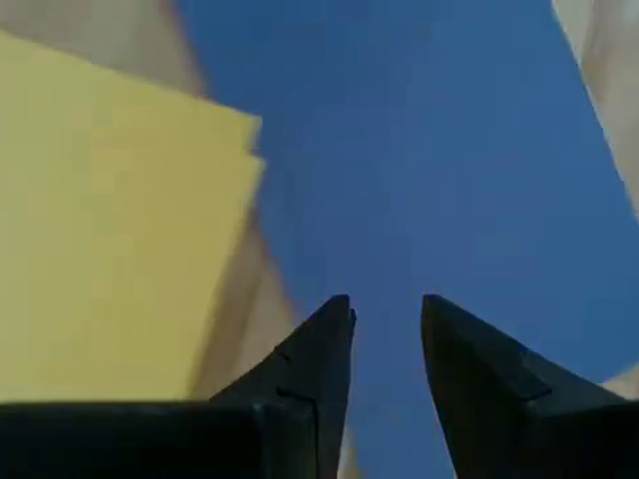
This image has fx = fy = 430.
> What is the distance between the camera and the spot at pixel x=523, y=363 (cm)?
6.7
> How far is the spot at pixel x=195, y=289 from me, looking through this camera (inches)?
8.1
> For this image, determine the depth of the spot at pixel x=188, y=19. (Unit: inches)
8.8
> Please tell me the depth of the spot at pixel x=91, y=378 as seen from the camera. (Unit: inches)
7.5
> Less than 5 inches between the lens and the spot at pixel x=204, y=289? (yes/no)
no
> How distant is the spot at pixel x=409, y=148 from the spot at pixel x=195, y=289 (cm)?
13.7
